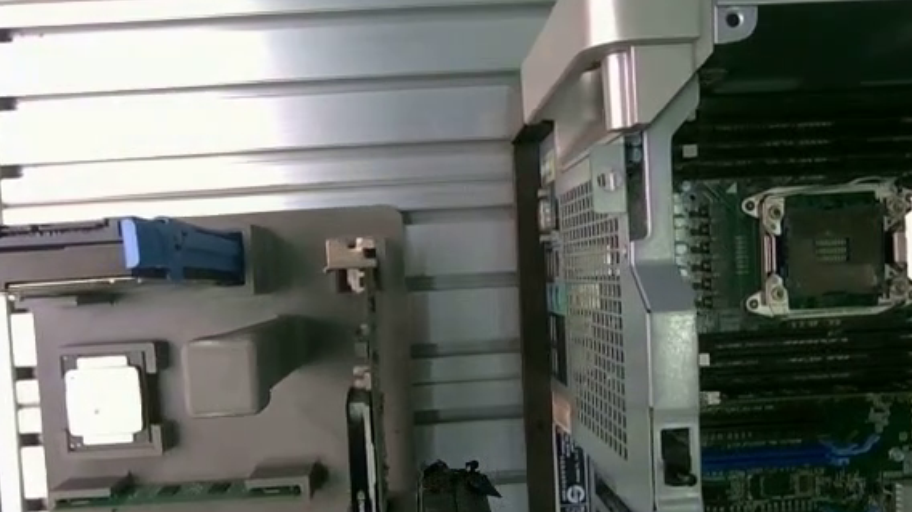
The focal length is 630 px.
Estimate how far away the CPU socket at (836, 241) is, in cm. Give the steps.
Actual size ≈ 7.4 cm
Endpoints: (835, 184), (839, 313)
Size in pixels = √((839 - 835)² + (313 - 184)²) = 129 px
Depth = focal length · actual size / size in pixels = 630 · 7.4 / 129 = 36.1 cm
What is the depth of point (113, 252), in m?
0.217
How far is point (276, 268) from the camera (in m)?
0.368
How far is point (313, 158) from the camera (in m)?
0.373
